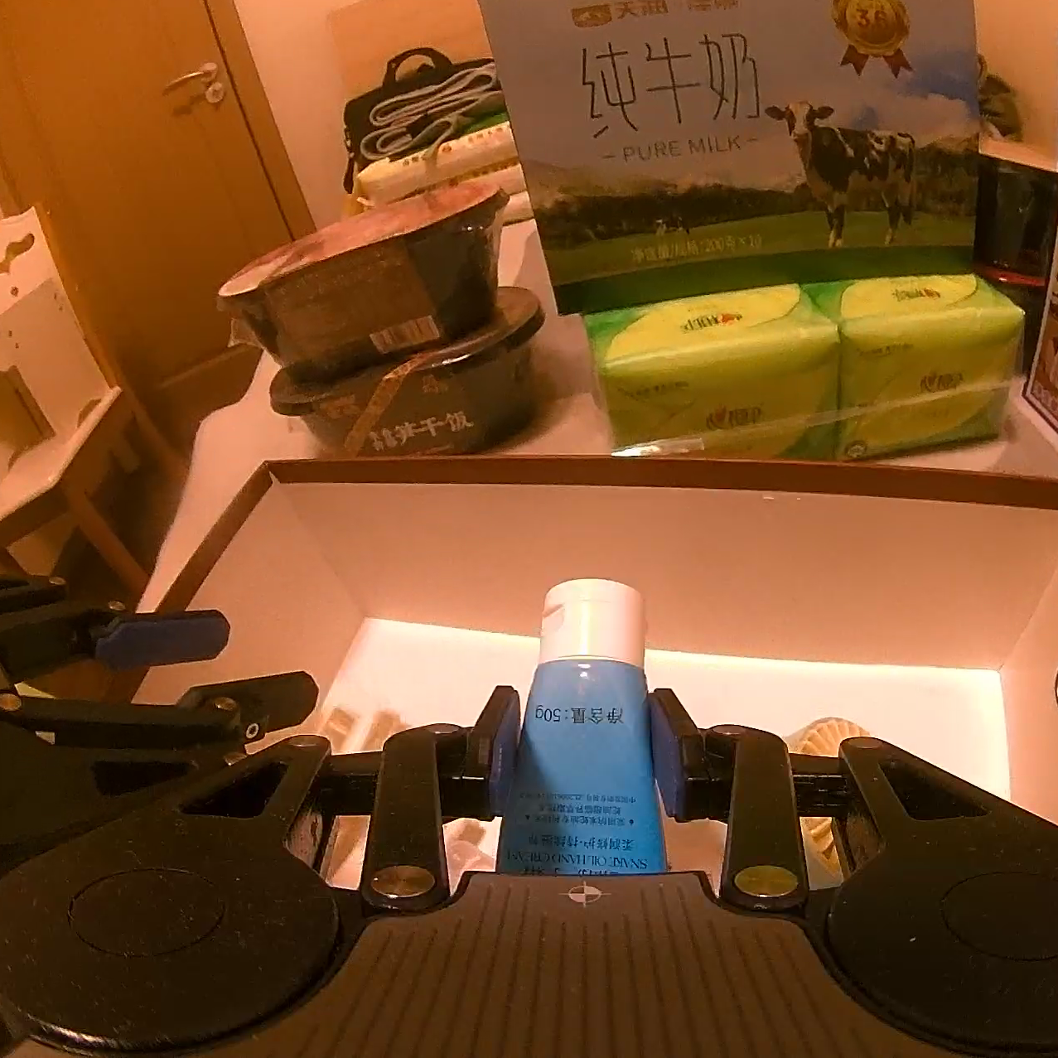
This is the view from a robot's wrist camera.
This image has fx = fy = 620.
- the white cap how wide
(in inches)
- It measures about 1.0 inches.
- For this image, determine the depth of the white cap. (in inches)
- About 5.6 inches.
